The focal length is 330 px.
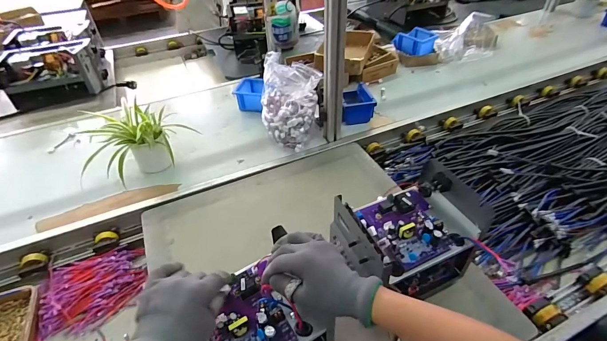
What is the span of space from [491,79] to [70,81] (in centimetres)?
151.9

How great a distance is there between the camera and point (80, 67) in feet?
3.782

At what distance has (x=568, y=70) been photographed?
3.976 feet

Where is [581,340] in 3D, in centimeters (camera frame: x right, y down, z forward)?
(46.7, 28.6, 55.9)

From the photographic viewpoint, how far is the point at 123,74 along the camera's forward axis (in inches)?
61.01

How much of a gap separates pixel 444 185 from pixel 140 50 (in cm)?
157.0

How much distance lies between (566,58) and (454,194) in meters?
1.189

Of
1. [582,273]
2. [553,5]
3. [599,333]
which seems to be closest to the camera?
[599,333]

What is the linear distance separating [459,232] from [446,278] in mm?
85

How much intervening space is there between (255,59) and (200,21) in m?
1.285

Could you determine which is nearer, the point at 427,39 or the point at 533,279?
the point at 533,279

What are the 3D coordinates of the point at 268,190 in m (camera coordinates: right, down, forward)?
(-0.088, 0.051, 0.840)

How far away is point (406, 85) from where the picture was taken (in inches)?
46.91

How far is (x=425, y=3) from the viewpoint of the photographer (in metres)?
1.607

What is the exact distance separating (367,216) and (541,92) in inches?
39.81

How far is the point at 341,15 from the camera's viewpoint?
28.90 inches

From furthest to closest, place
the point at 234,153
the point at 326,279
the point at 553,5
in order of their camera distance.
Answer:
the point at 553,5 > the point at 234,153 > the point at 326,279

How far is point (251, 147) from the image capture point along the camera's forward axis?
969 millimetres

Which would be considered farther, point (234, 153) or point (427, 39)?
point (427, 39)

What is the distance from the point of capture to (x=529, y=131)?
3.334 feet

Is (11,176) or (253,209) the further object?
(11,176)

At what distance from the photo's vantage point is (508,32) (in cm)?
157.2

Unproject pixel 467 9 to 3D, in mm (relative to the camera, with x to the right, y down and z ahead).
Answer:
(877, -863, 1774)
